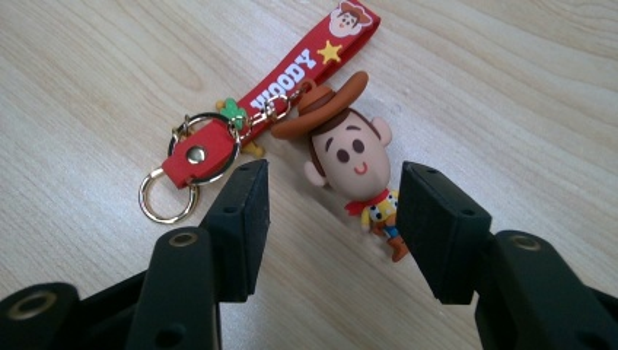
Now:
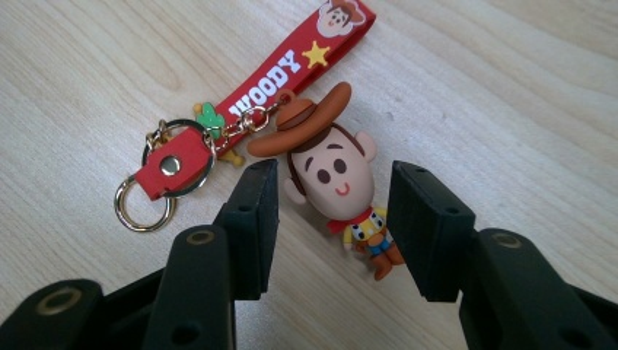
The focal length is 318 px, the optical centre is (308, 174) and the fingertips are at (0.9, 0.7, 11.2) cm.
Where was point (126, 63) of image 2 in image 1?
[151, 68]
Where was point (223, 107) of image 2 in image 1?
[245, 101]
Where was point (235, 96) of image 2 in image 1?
[256, 92]
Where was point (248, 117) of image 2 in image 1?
[271, 106]
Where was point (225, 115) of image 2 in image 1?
[247, 109]
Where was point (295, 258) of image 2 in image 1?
[318, 244]
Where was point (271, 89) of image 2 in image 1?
[290, 84]
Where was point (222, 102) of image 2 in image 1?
[243, 98]
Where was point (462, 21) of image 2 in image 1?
[456, 25]
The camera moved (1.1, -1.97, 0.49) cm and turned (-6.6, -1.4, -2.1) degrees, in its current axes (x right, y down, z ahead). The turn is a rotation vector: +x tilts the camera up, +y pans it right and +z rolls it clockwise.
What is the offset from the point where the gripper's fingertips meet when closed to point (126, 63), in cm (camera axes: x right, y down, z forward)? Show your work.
In image 1: (151, 68)
Lens distortion: small
Corrected for the turn = (151, 68) rotated by (6.6, 1.4, 2.1) degrees = (158, 21)
Parallax in y = 21 - 63 = -42 px
Pixels from centre = 21 - 174 = -153 px
Depth = (focal length * move down - pixels from centre * move ahead) / parallax = (318 * (-1.97) - (-153) * 0.49) / (-42) = (-626.46 - (-74.97)) / (-42) = -551.49 / (-42) = 13.1 cm
Right of the camera = (x - centre x) * depth / focal length = (126 - 308) * 13.1 / 318 = -7.5 cm
Down from the camera = (y - centre y) * depth / focal length = (63 - 174) * 13.1 / 318 = -4.6 cm
From the fingertips = (right, down, depth) - fingertips = (-7.5, -4.6, 13.1) - (0.9, 0.7, 11.2) = (-8.4, -5.3, 1.9) cm
Would the fingertips close on that exact spot? no
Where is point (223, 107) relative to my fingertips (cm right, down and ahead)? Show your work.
In image 1: (245, 101)
Lens distortion: small
Corrected for the turn = (245, 101) rotated by (6.6, 1.4, 2.1) degrees = (254, 59)
Parallax in y = 59 - 107 = -48 px
Pixels from centre = 59 - 174 = -115 px
Depth = (focal length * move down - pixels from centre * move ahead) / parallax = (318 * (-1.97) - (-115) * 0.49) / (-48) = (-626.46 - (-56.35)) / (-48) = -570.11 / (-48) = 11.9 cm
Right of the camera = (x - centre x) * depth / focal length = (223 - 308) * 11.9 / 318 = -3.2 cm
Down from the camera = (y - centre y) * depth / focal length = (107 - 174) * 11.9 / 318 = -2.5 cm
From the fingertips = (right, down, depth) - fingertips = (-3.2, -2.5, 11.9) - (0.9, 0.7, 11.2) = (-4.1, -3.2, 0.7) cm
Would the fingertips close on that exact spot? no
